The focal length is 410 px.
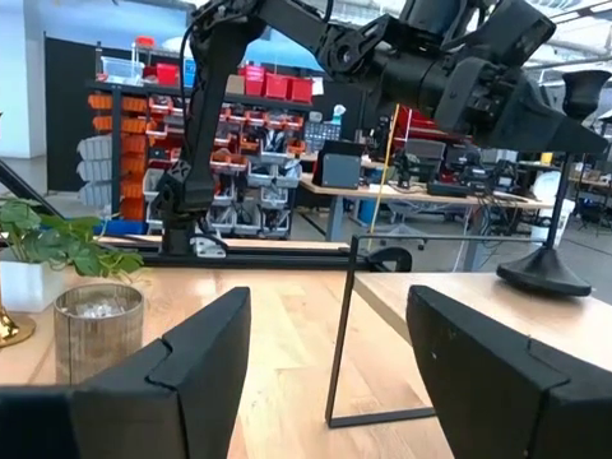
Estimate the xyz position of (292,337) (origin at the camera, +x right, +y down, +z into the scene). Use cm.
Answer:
(-1.8, 13.7, 52.1)

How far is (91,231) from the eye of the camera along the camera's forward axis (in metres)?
0.529

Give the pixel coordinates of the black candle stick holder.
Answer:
(559, 191)

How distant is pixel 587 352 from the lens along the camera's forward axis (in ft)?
0.830

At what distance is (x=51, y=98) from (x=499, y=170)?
3674 millimetres

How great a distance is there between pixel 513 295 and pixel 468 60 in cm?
18.6

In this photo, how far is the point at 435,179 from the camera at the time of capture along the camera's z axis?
297.6cm

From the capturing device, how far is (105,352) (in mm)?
345

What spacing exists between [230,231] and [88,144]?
1176 millimetres

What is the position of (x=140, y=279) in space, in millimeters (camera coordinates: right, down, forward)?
(-263, 80, 643)

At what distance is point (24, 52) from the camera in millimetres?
3979

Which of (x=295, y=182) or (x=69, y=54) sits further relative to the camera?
(x=69, y=54)

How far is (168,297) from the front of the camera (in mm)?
589

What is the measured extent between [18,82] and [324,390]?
490.5 cm

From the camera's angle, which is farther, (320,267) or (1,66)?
(1,66)

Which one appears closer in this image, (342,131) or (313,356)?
(313,356)

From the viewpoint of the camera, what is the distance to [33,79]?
4.077m

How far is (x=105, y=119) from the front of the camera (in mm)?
2625
